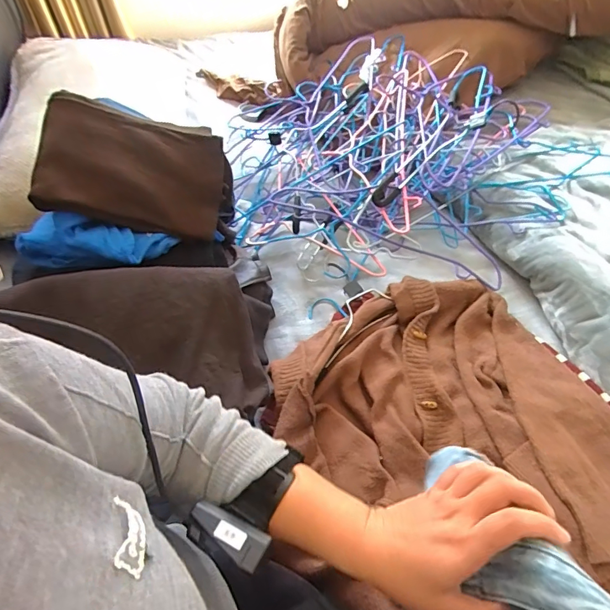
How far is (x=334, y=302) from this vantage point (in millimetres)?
818

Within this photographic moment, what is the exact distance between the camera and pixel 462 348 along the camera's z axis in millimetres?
710

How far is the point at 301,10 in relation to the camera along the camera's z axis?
967mm

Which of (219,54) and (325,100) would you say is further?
(219,54)

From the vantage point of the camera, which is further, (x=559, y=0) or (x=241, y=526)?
(x=559, y=0)

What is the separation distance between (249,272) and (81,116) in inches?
13.36

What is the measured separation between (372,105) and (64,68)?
0.726 meters

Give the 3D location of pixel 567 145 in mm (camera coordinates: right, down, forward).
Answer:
(580, -354, 964)

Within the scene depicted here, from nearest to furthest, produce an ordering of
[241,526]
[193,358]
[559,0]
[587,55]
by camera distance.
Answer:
1. [241,526]
2. [193,358]
3. [559,0]
4. [587,55]

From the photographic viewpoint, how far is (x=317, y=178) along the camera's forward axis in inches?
36.42

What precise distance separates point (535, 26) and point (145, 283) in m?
1.052

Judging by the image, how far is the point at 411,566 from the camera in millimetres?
314

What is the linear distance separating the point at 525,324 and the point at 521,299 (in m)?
0.057

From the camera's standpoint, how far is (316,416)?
628 mm

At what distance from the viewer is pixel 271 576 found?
0.470 m

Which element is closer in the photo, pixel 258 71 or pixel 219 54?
pixel 219 54

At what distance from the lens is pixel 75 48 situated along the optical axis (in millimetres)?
1053

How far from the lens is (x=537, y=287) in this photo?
772 millimetres

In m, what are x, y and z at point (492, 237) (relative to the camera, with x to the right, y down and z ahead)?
(0.361, -0.129, 0.840)

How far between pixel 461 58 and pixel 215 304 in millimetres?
816

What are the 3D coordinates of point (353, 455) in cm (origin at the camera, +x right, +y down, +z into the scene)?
(6.8, 21.1, 61.4)

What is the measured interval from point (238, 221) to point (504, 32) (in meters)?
0.757

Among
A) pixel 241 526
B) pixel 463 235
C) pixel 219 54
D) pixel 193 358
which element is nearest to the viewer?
pixel 241 526
